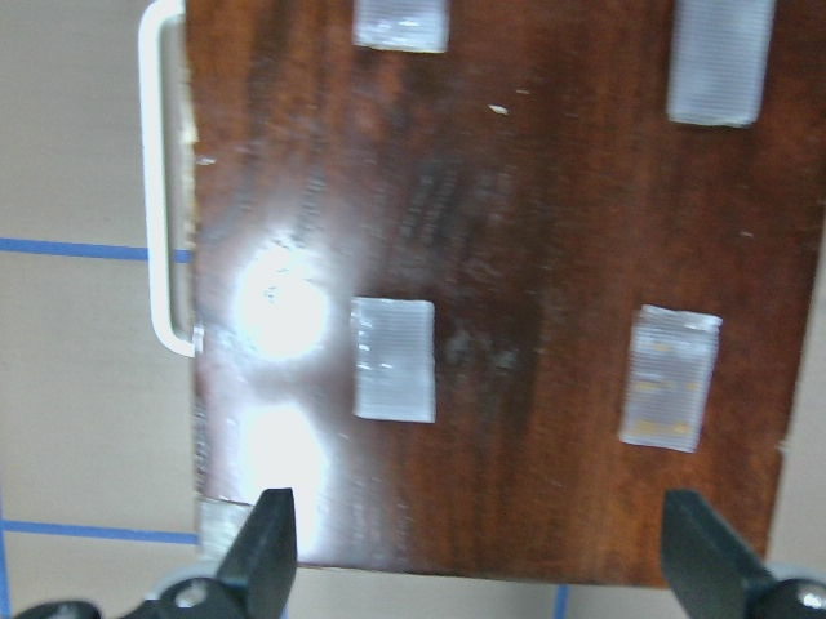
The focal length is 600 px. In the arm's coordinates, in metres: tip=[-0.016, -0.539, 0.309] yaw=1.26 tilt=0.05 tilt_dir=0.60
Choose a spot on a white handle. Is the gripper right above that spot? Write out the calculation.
White handle: pixel (147, 65)
Spot straight below the gripper: (447, 347)
Offset right in the picture ≈ -0.142 m
Offset up in the picture ≈ 0.126 m
Picture right, in the arm's axes = (cos(yaw), sin(yaw)) = (cos(1.26), sin(1.26)) = (0.306, 0.952)
Picture up, in the arm's axes = (-sin(yaw), cos(yaw)) = (-0.952, 0.306)
Move = offset right * picture right + offset up * picture up = -0.142 * (0.306, 0.952) + 0.126 * (-0.952, 0.306) = (-0.163, -0.097) m
Target = tip + move = (-0.016, -0.539) + (-0.163, -0.097) = (-0.179, -0.636) m
Length of the move = sqrt((-0.163)^2 + (-0.097)^2) = 0.190 m
Lined up (within 0.02 m)? 0.190 >= 0.02, so no
